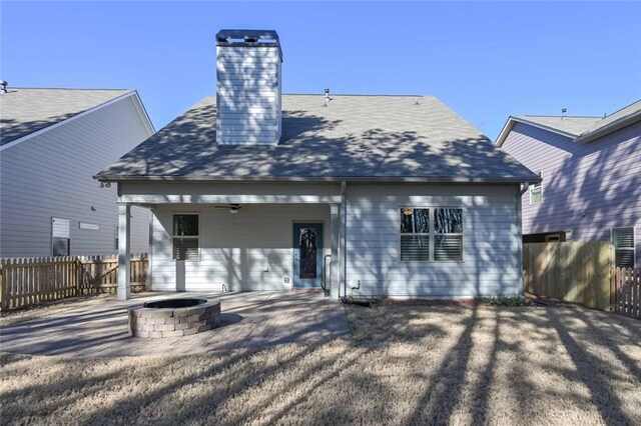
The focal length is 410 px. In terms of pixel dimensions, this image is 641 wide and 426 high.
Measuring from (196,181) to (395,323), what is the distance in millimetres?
5724

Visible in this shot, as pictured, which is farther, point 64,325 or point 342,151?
point 342,151

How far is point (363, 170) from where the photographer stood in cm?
1010

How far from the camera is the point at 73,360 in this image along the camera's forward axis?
5172 mm

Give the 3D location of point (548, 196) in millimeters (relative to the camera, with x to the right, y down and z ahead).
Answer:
(8525, -618, 15523)

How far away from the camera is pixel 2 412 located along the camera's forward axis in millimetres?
3715

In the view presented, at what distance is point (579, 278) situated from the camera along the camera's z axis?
9.85 m

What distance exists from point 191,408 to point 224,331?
9.52ft

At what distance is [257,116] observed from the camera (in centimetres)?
1169

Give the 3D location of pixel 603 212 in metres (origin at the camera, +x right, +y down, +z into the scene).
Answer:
(8.63, -0.02, 12.65)

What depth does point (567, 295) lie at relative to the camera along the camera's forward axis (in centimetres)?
1028

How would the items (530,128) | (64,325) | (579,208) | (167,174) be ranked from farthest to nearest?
(530,128), (579,208), (167,174), (64,325)

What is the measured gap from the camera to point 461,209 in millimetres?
10406

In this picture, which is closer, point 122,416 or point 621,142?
point 122,416

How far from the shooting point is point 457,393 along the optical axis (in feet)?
13.5

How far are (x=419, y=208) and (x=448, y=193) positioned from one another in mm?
808

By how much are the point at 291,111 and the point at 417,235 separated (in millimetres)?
6928

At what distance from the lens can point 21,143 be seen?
484 inches

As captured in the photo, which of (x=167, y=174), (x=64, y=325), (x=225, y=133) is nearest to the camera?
(x=64, y=325)

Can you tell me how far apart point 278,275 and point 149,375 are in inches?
284

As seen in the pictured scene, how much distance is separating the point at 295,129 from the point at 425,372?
9454 millimetres

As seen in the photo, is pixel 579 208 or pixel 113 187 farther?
pixel 113 187

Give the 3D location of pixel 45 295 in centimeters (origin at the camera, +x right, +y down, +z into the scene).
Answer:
(-659, 198, 995)
